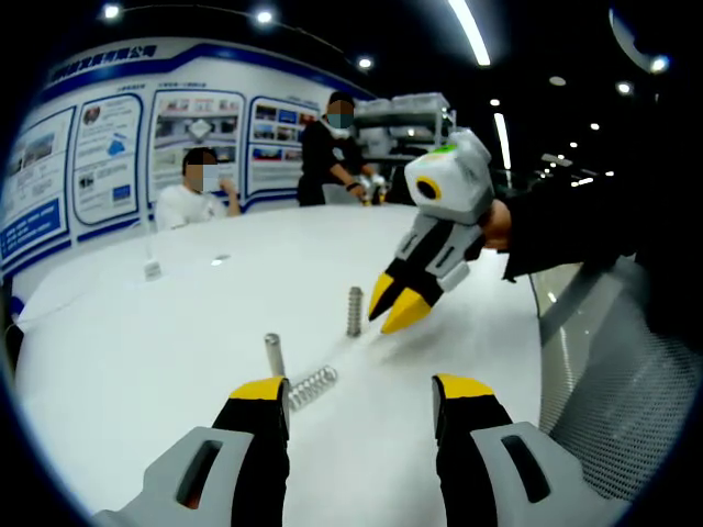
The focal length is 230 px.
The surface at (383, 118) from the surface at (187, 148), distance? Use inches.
88.1 in
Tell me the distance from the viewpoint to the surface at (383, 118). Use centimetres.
243.8 cm
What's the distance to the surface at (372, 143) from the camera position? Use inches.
107.5 in
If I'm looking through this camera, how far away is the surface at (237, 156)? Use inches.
73.4 in
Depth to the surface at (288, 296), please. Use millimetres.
329 mm
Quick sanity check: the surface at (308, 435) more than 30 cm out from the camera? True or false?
False
